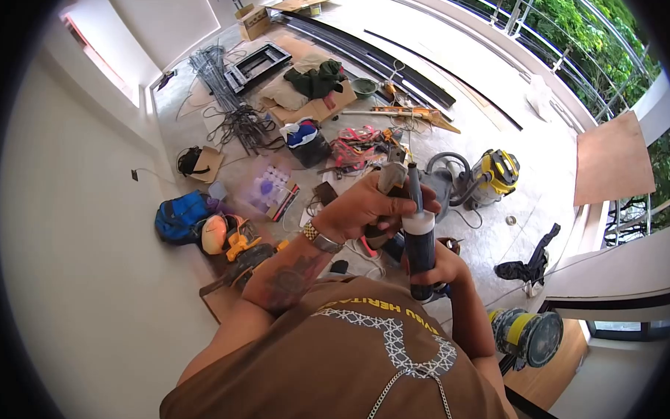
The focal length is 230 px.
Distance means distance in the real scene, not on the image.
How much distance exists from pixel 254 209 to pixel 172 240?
0.636 meters

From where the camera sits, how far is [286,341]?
0.219 metres

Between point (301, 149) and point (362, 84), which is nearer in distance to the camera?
point (301, 149)

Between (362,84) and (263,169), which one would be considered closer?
(263,169)

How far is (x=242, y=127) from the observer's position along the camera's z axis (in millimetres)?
1822

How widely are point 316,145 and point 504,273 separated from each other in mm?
1685

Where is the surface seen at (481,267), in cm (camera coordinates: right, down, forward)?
(105.6, 41.9, 135.2)

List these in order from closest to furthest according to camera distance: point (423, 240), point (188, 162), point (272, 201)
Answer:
point (423, 240) < point (272, 201) < point (188, 162)

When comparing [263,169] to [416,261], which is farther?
[263,169]

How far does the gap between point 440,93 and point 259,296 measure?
219.1 cm

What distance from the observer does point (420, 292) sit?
378 mm

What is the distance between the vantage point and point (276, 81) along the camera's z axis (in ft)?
4.772

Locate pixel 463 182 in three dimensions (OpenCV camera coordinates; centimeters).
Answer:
(90.9, -19.3, 141.7)

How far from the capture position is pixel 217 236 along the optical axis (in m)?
1.378

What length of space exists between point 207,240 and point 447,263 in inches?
58.42

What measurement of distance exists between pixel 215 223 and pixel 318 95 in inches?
44.50

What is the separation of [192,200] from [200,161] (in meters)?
0.437

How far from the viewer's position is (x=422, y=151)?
1.639 meters

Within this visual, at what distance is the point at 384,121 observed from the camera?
1.704 metres

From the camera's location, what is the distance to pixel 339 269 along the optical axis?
143.8 cm

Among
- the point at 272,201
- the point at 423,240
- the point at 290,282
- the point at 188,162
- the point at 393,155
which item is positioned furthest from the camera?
the point at 188,162

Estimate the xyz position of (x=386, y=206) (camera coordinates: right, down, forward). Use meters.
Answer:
(0.065, -0.004, 0.283)

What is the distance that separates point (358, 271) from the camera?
143.6 centimetres
